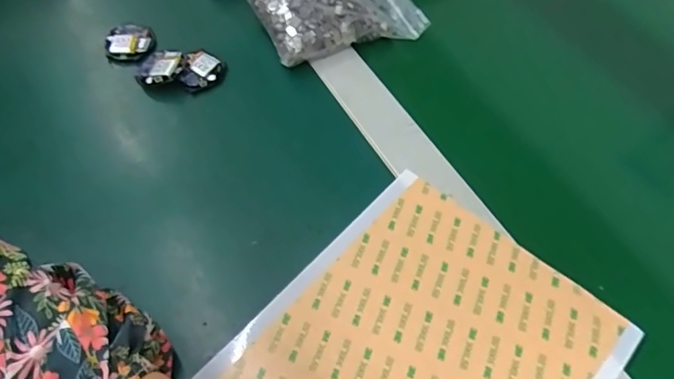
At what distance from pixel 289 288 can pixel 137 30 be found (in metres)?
0.28

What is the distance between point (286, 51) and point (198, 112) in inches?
3.41

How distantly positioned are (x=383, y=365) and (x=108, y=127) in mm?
282

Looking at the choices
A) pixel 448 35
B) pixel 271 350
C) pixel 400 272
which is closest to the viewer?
pixel 271 350

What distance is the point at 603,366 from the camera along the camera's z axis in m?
0.32

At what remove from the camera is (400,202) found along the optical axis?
0.37 m

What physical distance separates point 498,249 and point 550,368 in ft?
0.25

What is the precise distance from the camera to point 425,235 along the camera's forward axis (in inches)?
14.00

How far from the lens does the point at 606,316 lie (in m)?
0.33

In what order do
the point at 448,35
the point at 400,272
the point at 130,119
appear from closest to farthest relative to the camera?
1. the point at 400,272
2. the point at 130,119
3. the point at 448,35

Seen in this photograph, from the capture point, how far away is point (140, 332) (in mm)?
259

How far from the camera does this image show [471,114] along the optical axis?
0.74 metres

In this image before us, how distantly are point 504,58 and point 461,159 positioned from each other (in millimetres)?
152

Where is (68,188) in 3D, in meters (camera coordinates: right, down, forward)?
(-0.211, -0.001, 0.383)

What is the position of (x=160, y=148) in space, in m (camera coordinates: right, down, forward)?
(-0.140, -0.033, 0.396)

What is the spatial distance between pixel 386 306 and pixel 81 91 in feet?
1.05

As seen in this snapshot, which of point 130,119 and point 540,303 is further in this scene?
point 130,119

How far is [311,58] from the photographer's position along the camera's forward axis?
0.43 meters

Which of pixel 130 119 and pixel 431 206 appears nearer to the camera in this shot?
pixel 431 206

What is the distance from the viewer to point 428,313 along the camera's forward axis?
32.5cm

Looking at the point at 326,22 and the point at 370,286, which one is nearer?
the point at 370,286

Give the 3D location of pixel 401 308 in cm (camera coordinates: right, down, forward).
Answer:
(3.9, 7.3, 32.7)

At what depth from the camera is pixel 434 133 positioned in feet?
2.47
